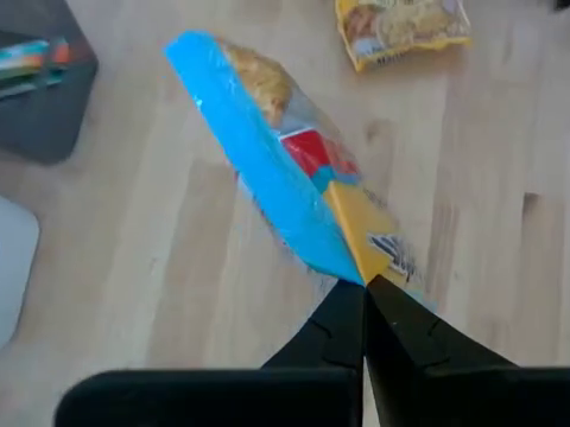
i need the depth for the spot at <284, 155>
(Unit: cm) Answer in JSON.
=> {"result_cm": 11.4}
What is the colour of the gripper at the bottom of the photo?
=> The gripper is black.
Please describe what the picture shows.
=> The picture shows a black gripper holding a colourful plastic package above a light wooden surface, with another package near the top and a dark container holding colourful items at the left.
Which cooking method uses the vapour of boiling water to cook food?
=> Steaming
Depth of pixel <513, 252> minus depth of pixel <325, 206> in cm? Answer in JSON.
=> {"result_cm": 24.8}
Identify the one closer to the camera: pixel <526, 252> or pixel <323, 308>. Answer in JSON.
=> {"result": "pixel <323, 308>"}
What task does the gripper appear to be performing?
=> The gripper appears to be picking up or moving a packaged item above a wooden surface.
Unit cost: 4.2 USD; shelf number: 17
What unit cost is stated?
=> 4.2 USD
